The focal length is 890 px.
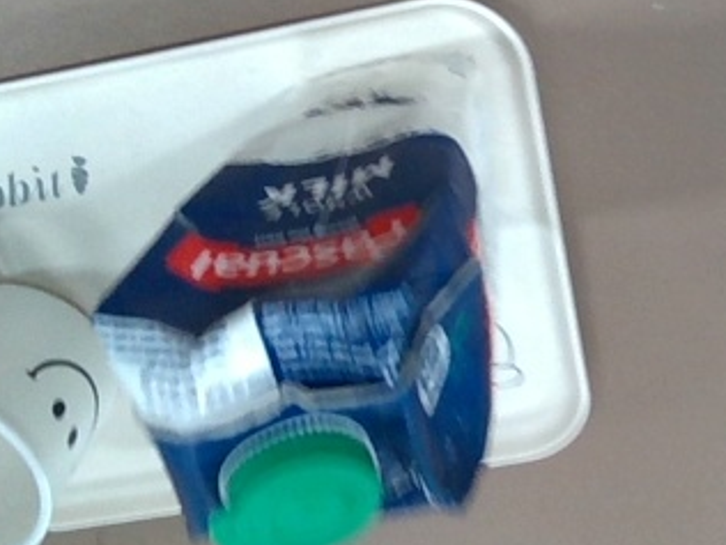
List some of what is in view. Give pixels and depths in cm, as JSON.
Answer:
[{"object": "milk", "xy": [306, 334], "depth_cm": 17.8}]

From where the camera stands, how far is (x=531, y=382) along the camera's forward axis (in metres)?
0.41

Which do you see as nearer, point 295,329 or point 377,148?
point 295,329

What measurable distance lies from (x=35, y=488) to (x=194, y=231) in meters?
0.20

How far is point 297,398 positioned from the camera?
182 mm

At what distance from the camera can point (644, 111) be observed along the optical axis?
0.35 metres

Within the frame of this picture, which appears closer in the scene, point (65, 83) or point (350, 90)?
point (350, 90)

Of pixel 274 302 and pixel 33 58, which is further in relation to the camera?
pixel 33 58

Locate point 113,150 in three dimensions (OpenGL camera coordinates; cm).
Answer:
(-10.0, 5.0, -38.3)

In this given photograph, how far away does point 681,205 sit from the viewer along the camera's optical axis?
0.37 meters

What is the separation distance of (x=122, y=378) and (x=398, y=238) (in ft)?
0.21

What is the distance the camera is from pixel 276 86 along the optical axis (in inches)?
14.19

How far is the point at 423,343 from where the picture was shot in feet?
0.61

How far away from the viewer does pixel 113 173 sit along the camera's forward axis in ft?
1.27

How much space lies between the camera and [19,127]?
0.39m

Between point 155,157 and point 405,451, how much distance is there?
231 mm

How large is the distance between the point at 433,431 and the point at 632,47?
213 mm

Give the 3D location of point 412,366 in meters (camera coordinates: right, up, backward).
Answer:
(0.010, -0.019, -0.181)
